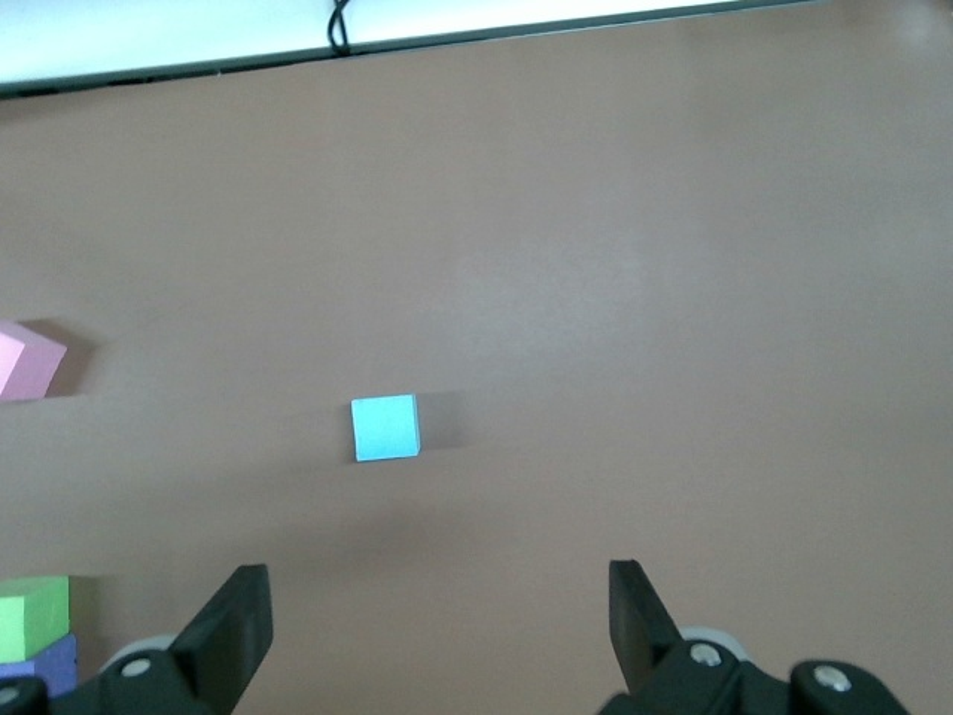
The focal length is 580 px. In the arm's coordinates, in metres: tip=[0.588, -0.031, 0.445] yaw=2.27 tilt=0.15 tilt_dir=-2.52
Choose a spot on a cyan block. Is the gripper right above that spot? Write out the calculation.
Cyan block: at (384, 420)
Spot straight below the gripper: (461, 428)
Error right in the picture ≈ -0.073 m
Error up in the picture ≈ 0.014 m
Picture right, in the arm's axes = (cos(yaw), sin(yaw)) = (cos(2.27), sin(2.27)) = (-0.644, 0.765)
Picture up, in the arm's axes = (-sin(yaw), cos(yaw)) = (-0.765, -0.644)
Move = error right * picture right + error up * picture up = -0.073 * (-0.644, 0.765) + 0.014 * (-0.765, -0.644) = (0.036, -0.065) m
Goal = tip + move = (0.588, -0.031) + (0.036, -0.065) = (0.624, -0.096) m
Length of the move = sqrt(0.036^2 + (-0.065)^2) = 0.074 m
Lined up (within 0.02 m)? 0.074 >= 0.02, so no
